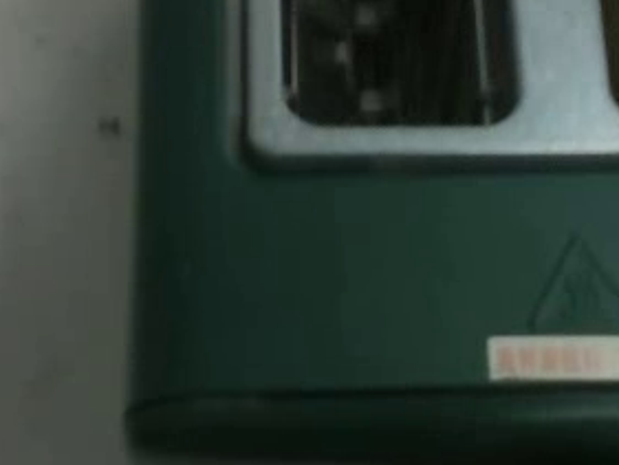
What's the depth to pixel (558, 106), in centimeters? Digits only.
19.9
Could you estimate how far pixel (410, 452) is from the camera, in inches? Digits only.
7.1
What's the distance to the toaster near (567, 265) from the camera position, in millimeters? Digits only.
188
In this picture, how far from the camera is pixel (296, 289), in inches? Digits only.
7.3
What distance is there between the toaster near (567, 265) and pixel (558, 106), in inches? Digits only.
1.0
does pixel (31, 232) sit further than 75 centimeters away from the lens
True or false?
false
